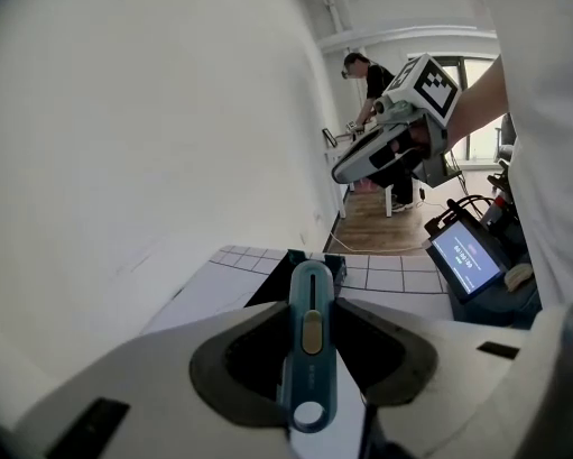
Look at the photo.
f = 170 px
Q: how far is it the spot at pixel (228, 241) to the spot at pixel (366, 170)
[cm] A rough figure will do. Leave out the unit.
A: 50
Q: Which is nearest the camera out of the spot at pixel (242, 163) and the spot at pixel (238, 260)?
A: spot at pixel (238, 260)
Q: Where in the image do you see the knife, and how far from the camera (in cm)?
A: (308, 345), 9 cm
